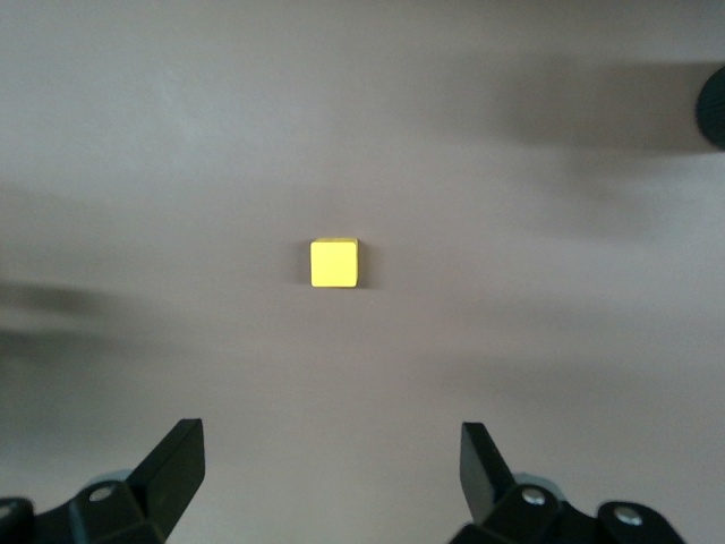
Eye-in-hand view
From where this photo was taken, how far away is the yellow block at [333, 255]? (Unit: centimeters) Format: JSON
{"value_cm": 48.2}

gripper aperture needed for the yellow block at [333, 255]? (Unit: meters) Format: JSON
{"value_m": 0.051}

